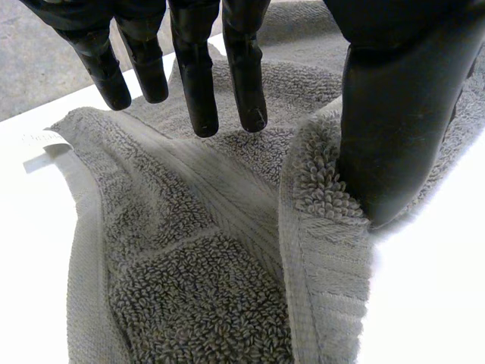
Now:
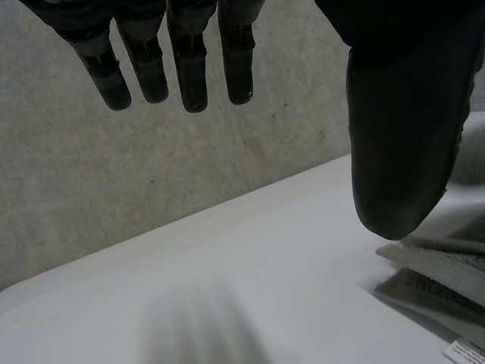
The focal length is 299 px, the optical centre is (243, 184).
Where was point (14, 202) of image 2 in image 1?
out of view
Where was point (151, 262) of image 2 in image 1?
out of view
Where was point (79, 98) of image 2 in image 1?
out of view
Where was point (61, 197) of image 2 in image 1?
out of view
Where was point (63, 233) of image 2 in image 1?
out of view
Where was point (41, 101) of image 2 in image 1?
out of view
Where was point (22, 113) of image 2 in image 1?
out of view
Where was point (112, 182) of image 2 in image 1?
out of view
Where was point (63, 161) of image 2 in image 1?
out of view
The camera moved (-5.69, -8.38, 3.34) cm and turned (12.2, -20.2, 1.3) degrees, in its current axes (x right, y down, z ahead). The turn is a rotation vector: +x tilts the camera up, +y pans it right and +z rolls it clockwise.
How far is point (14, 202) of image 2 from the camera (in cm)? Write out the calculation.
Match in image 1: out of view, so can't triangulate
Estimated depth ≈ 55.3 cm
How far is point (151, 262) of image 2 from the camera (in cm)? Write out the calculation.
Match in image 1: out of view, so can't triangulate
Estimated depth ≈ 52.7 cm
